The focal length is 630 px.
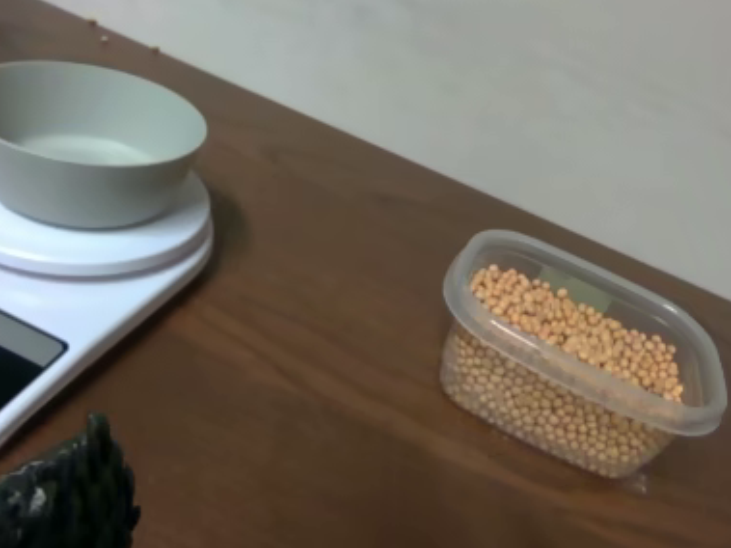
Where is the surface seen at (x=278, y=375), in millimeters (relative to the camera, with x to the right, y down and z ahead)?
(-45, 53, 342)

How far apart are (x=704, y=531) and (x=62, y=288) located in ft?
1.175

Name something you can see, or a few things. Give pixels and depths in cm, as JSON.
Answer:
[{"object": "bowl", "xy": [80, 136], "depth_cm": 38.9}, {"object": "beans", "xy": [583, 334], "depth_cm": 35.8}, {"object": "tub", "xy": [583, 411], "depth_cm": 31.9}]

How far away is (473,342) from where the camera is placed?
0.331 metres

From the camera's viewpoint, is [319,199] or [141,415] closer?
[141,415]

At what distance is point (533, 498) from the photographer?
0.320 meters

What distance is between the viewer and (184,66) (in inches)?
25.69

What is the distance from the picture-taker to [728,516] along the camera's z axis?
13.69 inches

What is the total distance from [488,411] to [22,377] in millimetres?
226

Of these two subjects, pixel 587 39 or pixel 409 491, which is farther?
pixel 587 39

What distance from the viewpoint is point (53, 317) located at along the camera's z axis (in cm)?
29.9

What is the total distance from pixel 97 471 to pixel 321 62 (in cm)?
56.9

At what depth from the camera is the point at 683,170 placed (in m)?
0.547

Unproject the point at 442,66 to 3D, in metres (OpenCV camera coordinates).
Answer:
(0.073, -0.195, 0.575)

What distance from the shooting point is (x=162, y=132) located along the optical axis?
38.4cm

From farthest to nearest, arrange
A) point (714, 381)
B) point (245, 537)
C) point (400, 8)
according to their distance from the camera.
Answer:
point (400, 8)
point (714, 381)
point (245, 537)

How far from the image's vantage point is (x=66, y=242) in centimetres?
31.9

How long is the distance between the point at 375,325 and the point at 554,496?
0.476ft
